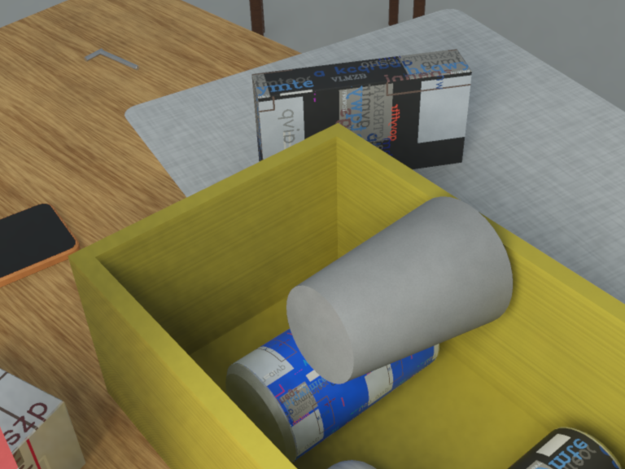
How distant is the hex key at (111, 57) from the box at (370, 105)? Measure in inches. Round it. ~13 in
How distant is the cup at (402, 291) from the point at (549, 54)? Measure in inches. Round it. ~79 in
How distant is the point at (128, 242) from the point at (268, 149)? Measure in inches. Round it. ~9 in
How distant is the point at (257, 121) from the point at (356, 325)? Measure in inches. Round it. ~12 in
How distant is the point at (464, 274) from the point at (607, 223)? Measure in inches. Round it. ~11 in
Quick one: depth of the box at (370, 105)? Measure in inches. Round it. ~27 in
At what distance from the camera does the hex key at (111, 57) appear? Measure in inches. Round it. ~35 in
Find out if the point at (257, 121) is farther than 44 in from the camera no
